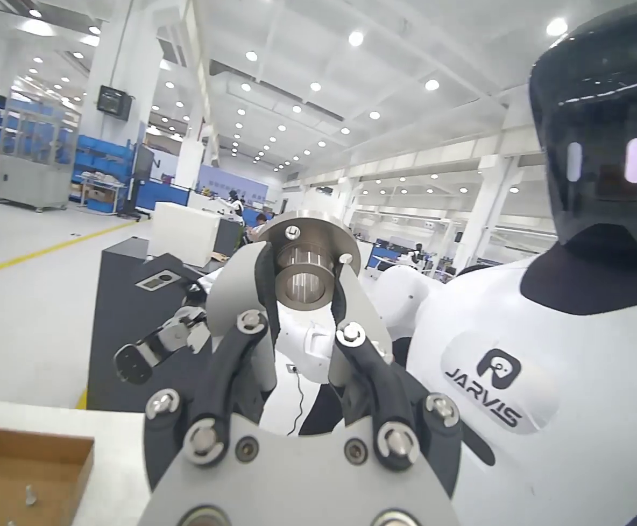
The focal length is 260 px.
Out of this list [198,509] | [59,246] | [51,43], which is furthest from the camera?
[51,43]

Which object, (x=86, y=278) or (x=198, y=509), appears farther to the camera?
(x=86, y=278)

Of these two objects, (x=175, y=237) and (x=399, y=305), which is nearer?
(x=399, y=305)

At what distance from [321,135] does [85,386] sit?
833.0 centimetres

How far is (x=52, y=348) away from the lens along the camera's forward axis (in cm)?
150.0

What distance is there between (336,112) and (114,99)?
5.168 metres

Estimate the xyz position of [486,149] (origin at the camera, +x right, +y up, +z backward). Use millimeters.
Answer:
(3619, 2441, -5689)

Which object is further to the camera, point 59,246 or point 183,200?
point 183,200

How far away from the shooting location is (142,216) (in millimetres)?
6561

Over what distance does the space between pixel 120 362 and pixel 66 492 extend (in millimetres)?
309

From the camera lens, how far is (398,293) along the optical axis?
45.4 cm

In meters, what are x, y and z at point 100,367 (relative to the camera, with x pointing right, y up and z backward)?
(-1.002, -0.480, -1.065)

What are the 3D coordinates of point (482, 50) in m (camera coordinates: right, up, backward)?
(2.637, 3.402, -4.081)

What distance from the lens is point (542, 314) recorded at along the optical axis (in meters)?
0.240

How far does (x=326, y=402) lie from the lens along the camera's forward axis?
128.4 cm

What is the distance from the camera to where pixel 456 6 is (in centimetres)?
352.5

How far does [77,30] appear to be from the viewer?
176.72 inches

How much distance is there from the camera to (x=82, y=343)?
65.72 inches

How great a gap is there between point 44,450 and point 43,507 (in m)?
0.100

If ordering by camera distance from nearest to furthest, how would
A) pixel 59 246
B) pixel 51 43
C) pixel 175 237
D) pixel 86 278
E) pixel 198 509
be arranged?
1. pixel 198 509
2. pixel 175 237
3. pixel 86 278
4. pixel 59 246
5. pixel 51 43

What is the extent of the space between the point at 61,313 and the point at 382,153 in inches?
327.81

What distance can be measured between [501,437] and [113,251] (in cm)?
130.0

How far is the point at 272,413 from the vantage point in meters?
1.653
